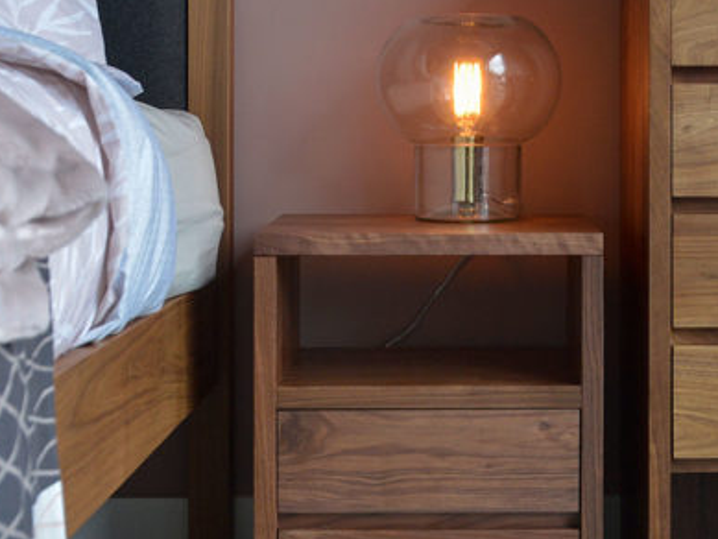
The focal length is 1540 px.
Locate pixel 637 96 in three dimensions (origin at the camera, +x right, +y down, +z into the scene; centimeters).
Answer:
(37, -23, 203)

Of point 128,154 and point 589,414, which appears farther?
point 589,414

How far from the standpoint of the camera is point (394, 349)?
228 cm

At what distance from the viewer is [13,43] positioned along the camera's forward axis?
4.72 ft

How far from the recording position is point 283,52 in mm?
2333

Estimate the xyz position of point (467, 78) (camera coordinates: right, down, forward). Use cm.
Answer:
(15, -26, 208)

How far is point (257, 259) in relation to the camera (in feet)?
6.34

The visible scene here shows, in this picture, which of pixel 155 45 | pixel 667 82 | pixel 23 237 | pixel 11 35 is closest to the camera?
pixel 23 237

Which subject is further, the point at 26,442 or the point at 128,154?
the point at 128,154

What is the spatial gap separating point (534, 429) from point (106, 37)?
0.88m

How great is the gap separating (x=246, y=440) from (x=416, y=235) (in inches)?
24.0

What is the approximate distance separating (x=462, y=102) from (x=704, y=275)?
0.43 metres

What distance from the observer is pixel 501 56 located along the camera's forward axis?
2.08 metres

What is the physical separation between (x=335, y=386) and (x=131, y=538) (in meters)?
0.60

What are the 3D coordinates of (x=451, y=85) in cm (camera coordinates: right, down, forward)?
(12, -25, 208)

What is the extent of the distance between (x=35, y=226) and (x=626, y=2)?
1451 millimetres

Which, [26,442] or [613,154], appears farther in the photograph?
[613,154]

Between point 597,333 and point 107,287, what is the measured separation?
0.67m

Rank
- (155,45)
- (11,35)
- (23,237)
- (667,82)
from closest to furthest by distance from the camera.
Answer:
(23,237) → (11,35) → (667,82) → (155,45)

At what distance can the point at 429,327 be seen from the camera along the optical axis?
235cm

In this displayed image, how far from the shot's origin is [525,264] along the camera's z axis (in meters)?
2.34

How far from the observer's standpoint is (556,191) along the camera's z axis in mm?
2323

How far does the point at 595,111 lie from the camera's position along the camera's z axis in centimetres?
231
